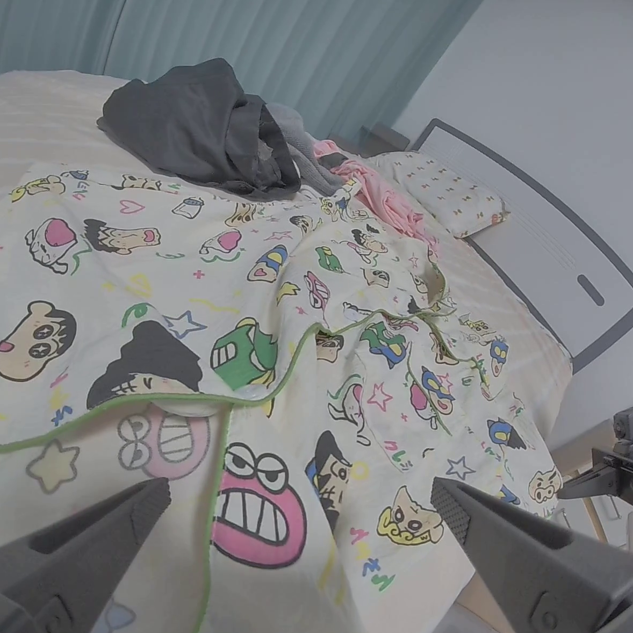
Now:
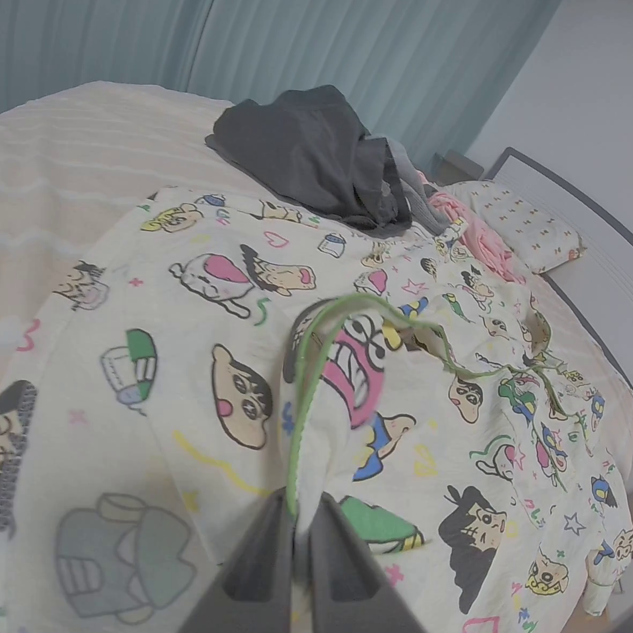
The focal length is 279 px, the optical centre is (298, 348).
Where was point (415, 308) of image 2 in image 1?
[275, 262]
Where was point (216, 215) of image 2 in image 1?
[75, 188]
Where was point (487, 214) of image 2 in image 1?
[409, 183]
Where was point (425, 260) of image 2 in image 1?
[296, 217]
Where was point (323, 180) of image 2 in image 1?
[197, 149]
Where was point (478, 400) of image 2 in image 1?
[337, 345]
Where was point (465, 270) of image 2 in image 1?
[357, 228]
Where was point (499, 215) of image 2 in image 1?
[421, 183]
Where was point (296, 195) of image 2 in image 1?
[172, 167]
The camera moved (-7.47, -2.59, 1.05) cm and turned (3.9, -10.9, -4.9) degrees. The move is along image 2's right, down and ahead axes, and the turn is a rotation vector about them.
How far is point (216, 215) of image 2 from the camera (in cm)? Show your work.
Match in image 1: (75, 188)
Lens distortion: too large to triangulate
Depth ≈ 20.9 cm
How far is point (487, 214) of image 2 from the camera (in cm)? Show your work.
Match in image 1: (409, 183)
Lens distortion: too large to triangulate
Depth ≈ 104.4 cm
